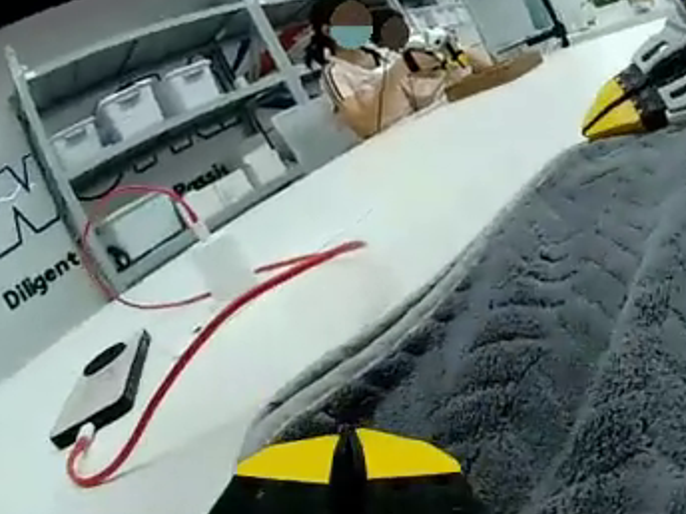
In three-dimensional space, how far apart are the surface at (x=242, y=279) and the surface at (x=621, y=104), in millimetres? ~350 mm.
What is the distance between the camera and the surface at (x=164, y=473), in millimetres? ~150 mm.
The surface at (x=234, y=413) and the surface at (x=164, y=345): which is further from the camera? The surface at (x=164, y=345).
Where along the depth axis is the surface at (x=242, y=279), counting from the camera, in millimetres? ~363 mm.
